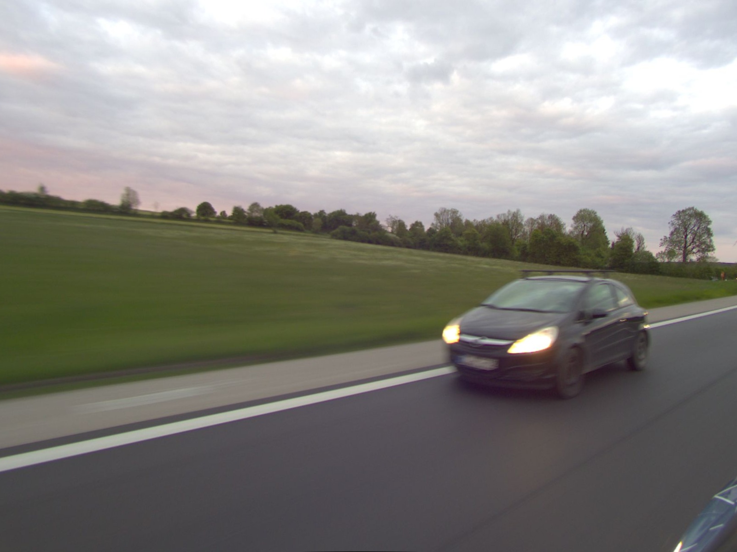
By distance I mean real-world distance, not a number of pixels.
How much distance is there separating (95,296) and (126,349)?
28.9ft

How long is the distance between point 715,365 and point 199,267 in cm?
2399

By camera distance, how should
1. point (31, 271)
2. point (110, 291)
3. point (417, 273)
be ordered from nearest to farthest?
point (110, 291)
point (31, 271)
point (417, 273)

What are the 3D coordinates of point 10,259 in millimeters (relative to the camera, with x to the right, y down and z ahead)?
(-17282, -763, 21806)

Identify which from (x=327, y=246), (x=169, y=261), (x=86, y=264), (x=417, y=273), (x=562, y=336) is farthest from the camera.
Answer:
(x=327, y=246)

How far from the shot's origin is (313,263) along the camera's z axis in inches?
1560

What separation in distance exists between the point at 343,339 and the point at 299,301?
816cm

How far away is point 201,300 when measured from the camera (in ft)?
50.1

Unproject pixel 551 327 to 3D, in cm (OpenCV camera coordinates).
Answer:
(224, 61, 566)

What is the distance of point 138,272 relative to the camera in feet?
71.0

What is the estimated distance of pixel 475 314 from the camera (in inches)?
265

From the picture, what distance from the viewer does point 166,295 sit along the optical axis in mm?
15311

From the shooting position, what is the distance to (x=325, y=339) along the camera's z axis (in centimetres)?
885

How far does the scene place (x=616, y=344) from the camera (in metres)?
6.41

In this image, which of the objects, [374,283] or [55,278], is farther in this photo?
[374,283]

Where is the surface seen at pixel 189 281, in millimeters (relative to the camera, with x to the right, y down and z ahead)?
(-7756, 221, 19636)

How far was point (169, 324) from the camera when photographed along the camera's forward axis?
12097 mm

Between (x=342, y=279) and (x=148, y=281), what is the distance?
11219 mm

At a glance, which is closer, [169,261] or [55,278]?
[55,278]

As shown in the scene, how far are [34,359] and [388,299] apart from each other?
48.9 feet

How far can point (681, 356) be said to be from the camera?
838 centimetres

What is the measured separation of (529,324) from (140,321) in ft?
33.0

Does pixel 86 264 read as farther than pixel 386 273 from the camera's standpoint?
No
